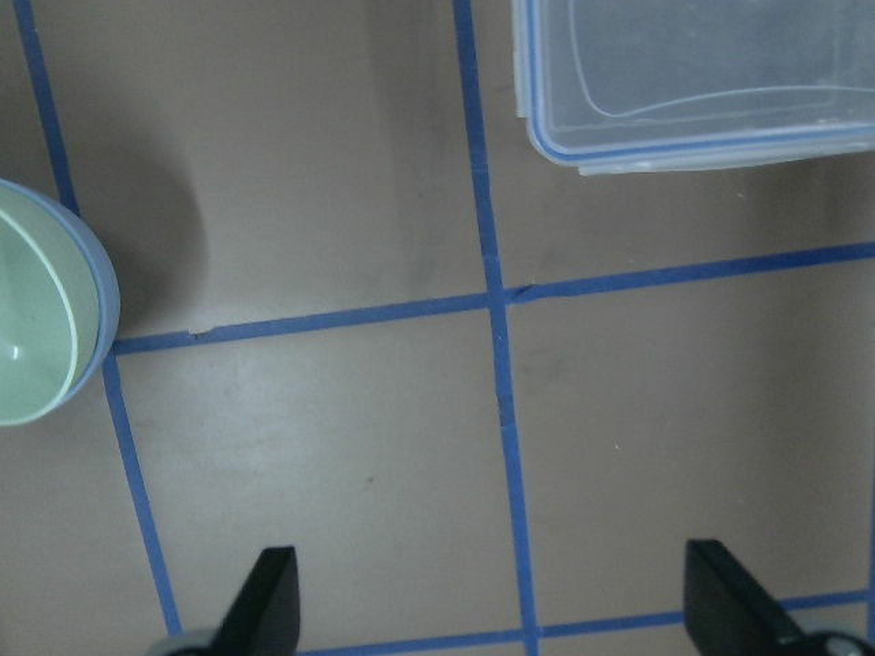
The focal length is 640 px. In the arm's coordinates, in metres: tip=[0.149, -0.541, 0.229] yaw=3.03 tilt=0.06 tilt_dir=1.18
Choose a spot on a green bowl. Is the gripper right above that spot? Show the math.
Green bowl: at (49, 315)
Where the gripper would land: (466, 356)
Error right in the picture ≈ -0.245 m
Error up in the picture ≈ 0.034 m
Picture right, in the arm's axes = (cos(yaw), sin(yaw)) = (cos(3.03), sin(3.03)) = (-0.994, 0.111)
Picture up, in the arm's axes = (-sin(yaw), cos(yaw)) = (-0.111, -0.994)
Move = error right * picture right + error up * picture up = -0.245 * (-0.994, 0.111) + 0.034 * (-0.111, -0.994) = (0.240, -0.061) m
Goal = tip + move = (0.149, -0.541) + (0.240, -0.061) = (0.389, -0.602) m
Distance to move = sqrt(0.240^2 + (-0.061)^2) = 0.248 m
Lined up (within 0.02 m)? 0.248 >= 0.02, so no
